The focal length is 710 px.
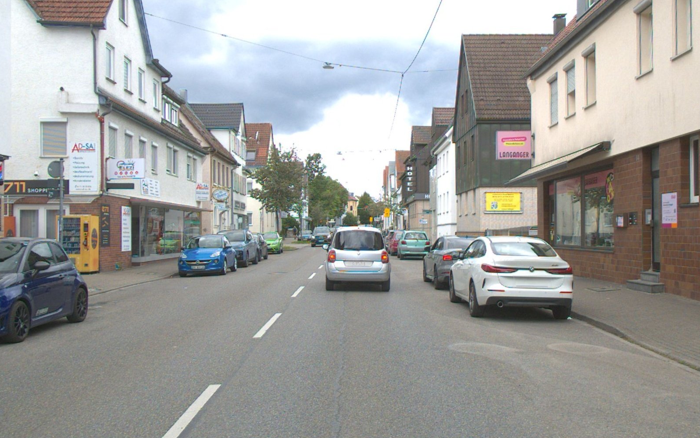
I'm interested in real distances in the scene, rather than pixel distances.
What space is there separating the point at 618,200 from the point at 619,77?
2.94m

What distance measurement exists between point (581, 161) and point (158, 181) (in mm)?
20372

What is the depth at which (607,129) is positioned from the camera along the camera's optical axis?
59.9ft

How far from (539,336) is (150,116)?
25514 mm

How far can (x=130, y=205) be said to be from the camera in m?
29.1

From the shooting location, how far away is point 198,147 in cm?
4139

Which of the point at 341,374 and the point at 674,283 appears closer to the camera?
the point at 341,374

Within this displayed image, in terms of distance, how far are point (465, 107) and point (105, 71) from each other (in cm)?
2187

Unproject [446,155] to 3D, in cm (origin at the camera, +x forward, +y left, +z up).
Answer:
(5074, -693, 435)

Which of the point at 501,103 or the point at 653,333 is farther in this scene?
the point at 501,103

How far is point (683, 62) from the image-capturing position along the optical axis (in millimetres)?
14020

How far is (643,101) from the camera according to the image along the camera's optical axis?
15926 mm

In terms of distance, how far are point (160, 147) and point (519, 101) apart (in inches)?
743

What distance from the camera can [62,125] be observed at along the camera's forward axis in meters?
25.9

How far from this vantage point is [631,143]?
16676mm

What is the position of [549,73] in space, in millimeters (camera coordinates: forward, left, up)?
(23664, -6724, 4672)

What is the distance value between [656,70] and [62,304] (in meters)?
12.7

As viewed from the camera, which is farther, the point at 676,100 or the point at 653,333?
the point at 676,100

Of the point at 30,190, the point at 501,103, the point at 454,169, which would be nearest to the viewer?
the point at 30,190

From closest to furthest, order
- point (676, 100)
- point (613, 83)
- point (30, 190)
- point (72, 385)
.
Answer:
point (72, 385)
point (676, 100)
point (613, 83)
point (30, 190)

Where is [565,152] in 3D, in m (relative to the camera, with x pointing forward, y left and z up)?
(21.85, -6.71, 1.96)

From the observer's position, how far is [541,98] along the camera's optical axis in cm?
2475

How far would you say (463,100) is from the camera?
140 feet
